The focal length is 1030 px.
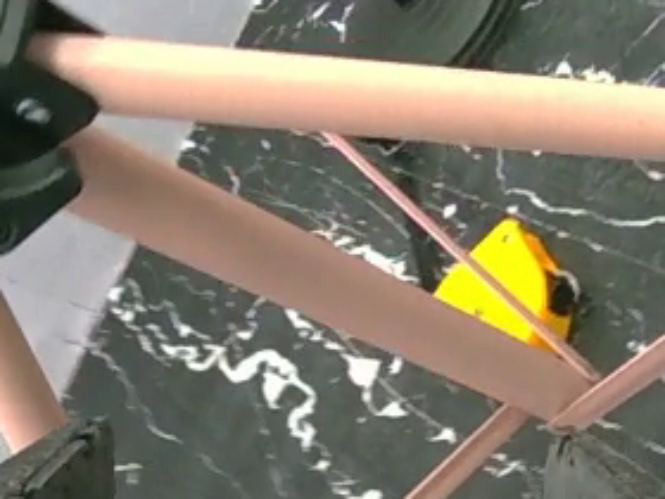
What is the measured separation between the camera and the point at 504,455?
0.381m

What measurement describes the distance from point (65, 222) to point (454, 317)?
0.420 meters

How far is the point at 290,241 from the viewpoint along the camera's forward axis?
0.747 ft

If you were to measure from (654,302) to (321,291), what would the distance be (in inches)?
6.48

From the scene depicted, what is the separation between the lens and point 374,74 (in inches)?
7.38

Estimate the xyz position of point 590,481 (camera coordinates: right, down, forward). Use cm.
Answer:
(3.0, 2.7, 11.9)

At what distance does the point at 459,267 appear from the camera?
0.405 m

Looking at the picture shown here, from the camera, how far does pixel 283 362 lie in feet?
1.645

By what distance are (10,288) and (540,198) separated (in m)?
0.362

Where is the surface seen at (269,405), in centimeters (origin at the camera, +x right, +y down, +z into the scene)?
(-3.0, 7.6, 49.7)

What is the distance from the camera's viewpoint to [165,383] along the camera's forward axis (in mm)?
573

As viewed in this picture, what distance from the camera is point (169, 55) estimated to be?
18.5 centimetres

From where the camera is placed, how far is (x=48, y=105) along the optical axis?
0.181 meters

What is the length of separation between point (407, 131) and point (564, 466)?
75 mm

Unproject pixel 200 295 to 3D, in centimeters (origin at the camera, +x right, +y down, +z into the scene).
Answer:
(-7.4, 2.7, 58.2)

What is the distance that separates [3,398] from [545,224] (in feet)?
0.840

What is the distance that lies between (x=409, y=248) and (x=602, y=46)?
0.119m

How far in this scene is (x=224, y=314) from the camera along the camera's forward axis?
555 millimetres
